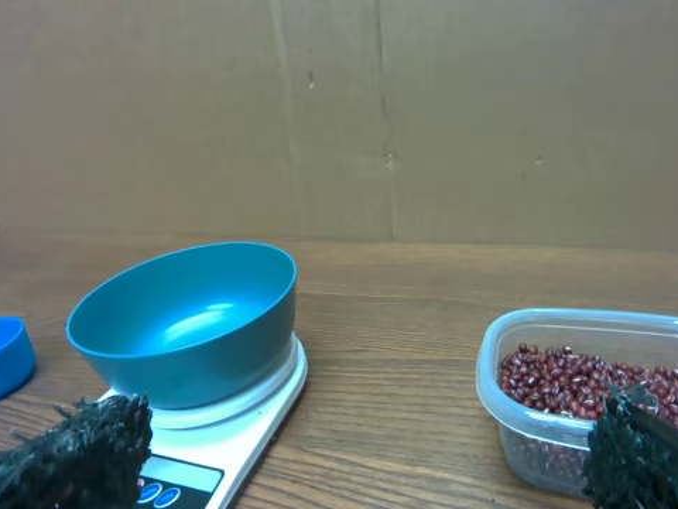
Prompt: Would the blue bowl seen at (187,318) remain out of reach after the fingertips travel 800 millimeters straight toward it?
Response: No.

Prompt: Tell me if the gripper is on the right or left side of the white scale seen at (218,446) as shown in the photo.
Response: right

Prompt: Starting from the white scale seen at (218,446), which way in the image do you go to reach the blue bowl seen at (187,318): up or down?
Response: up

